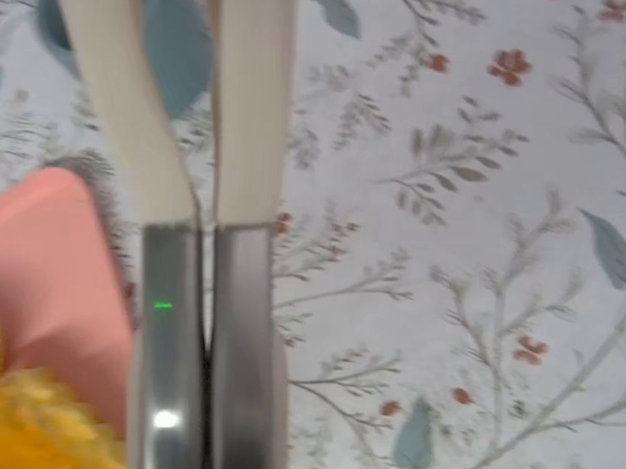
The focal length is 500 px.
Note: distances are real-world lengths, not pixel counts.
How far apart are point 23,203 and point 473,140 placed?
264mm

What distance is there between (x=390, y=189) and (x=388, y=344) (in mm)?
72

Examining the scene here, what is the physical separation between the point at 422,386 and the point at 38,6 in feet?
0.839

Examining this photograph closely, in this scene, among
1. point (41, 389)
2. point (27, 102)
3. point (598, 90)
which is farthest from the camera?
point (27, 102)

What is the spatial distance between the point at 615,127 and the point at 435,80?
0.256 ft

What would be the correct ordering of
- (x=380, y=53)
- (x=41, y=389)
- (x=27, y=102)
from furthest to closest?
(x=27, y=102) > (x=380, y=53) > (x=41, y=389)

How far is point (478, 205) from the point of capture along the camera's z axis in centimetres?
25.6

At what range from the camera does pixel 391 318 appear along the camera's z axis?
248mm

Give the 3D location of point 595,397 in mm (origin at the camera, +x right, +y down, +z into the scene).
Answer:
(112, 64, 228)

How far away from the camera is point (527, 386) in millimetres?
232

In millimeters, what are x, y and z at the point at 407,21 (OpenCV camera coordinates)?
(44, -101, 287)

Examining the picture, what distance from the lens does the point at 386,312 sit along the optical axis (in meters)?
0.249

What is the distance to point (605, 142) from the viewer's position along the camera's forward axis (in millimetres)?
255

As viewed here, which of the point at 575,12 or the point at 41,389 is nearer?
the point at 41,389

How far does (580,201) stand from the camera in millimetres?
250

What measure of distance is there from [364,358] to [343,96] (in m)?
0.129

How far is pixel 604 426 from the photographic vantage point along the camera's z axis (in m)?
0.224

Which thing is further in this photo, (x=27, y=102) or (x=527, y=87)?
(x=27, y=102)

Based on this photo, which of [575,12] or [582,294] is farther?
[575,12]

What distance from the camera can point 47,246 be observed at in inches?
11.32

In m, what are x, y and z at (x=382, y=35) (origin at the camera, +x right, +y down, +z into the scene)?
(0.032, -0.096, 0.288)

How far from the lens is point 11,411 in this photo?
0.720 feet

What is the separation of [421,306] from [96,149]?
8.34 inches
